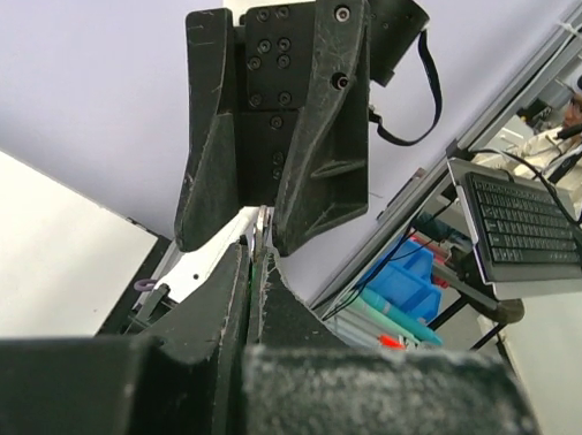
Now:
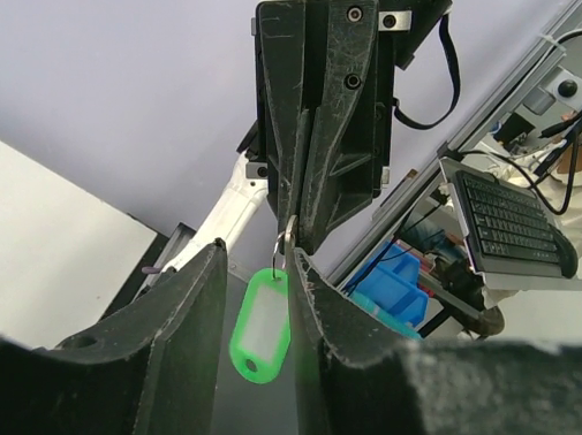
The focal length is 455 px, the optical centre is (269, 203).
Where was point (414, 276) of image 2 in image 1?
[427, 270]
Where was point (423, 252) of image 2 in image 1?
[439, 241]
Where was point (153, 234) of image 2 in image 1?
[154, 238]
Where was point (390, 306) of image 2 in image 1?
[402, 303]
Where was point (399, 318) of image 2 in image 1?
[411, 314]
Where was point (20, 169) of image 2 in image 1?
[16, 178]
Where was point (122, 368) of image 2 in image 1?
on the gripper
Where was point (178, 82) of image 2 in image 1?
[171, 83]
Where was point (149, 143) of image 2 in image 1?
[146, 146]
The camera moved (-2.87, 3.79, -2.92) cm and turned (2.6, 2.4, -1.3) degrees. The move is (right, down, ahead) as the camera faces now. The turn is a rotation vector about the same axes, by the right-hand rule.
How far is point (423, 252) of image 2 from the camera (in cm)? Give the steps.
Match in image 1: (439, 241)
Lens distortion: small
Corrected for the turn = (439, 241) rotated by (-2.6, -2.4, 1.3) degrees = (417, 265)
Disparity in y = 265 - 252 = 13 px
Pixels from centre = 265 - 203 = 62 px
Depth = (focal length · move down - pixels from centre · move ahead) / disparity = (455 · 3.79 - 62 · (-2.92)) / 13 = (1724.45 - (-181.04)) / 13 = 1905.49 / 13 = 146.6 cm
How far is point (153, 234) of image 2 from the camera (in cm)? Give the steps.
Match in image 1: (154, 238)
Lens distortion: small
Corrected for the turn = (154, 238) rotated by (-2.6, -2.4, 1.3) degrees = (132, 257)
Disparity in y = 257 - 234 = 23 px
Pixels from centre = 257 - 203 = 54 px
Depth = (focal length · move down - pixels from centre · move ahead) / disparity = (455 · 3.79 - 54 · (-2.92)) / 23 = (1724.45 - (-157.68)) / 23 = 1882.13 / 23 = 81.8 cm
